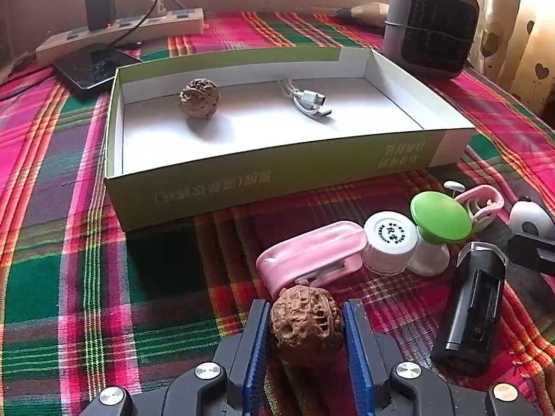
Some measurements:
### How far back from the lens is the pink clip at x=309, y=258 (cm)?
around 13.1 cm

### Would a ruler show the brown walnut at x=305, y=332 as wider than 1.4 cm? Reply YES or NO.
YES

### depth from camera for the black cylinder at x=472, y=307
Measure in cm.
around 12.6 cm

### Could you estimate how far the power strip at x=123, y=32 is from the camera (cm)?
around 32.3 cm

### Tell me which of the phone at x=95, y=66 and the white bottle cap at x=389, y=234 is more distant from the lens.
the phone

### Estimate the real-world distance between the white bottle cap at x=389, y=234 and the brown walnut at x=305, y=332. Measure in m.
around 0.067 m

